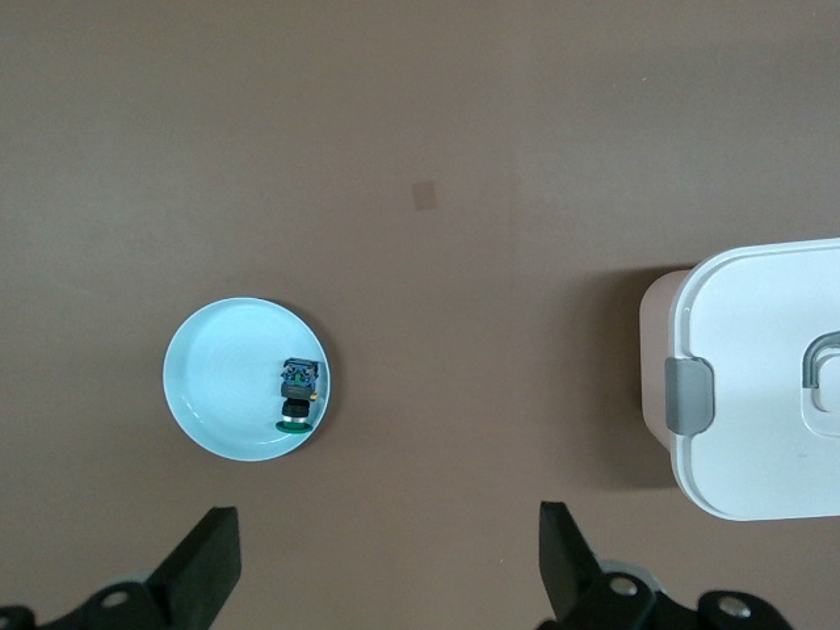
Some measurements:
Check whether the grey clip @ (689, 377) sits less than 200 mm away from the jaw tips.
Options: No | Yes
No
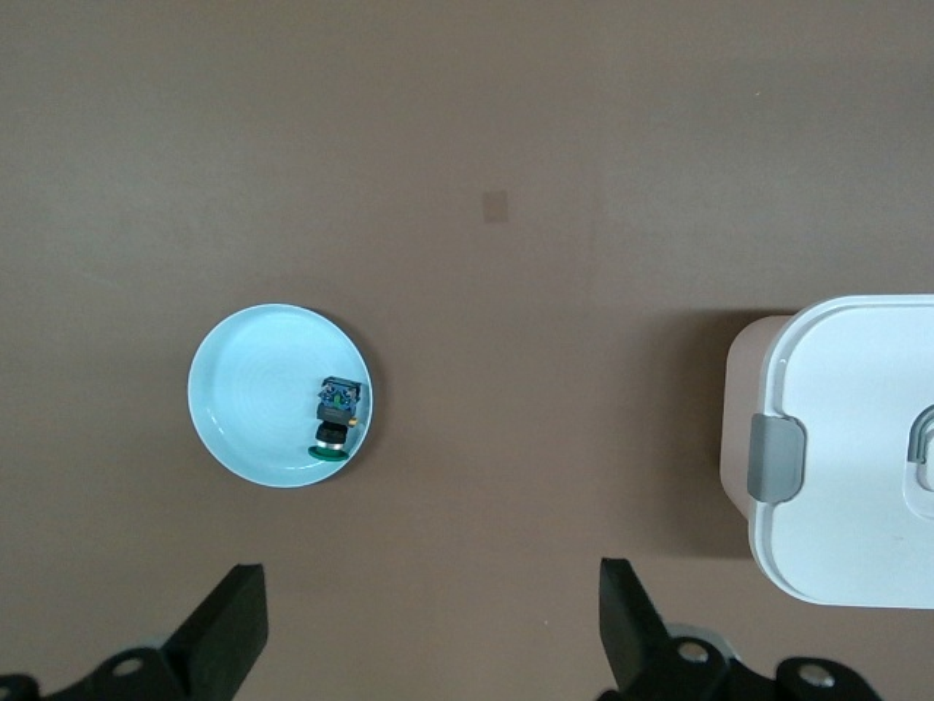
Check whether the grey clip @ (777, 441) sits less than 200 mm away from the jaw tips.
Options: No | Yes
No
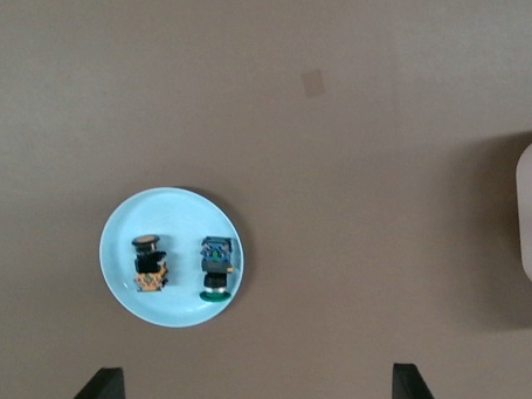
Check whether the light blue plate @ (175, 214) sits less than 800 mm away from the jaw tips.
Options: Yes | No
Yes
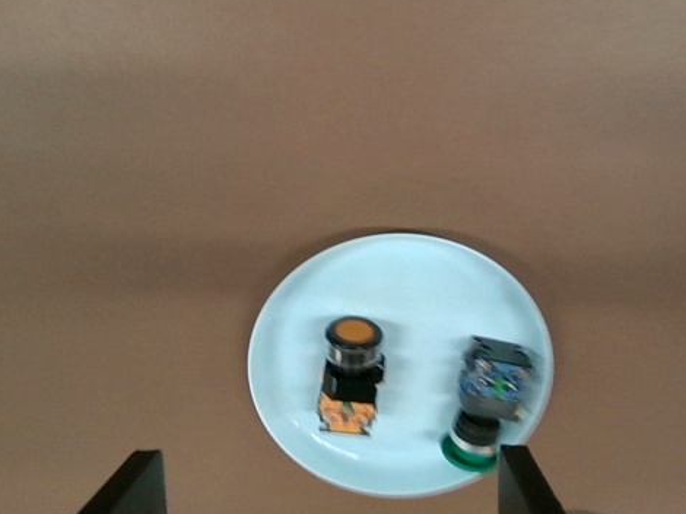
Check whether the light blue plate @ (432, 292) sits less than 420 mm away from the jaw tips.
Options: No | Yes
Yes
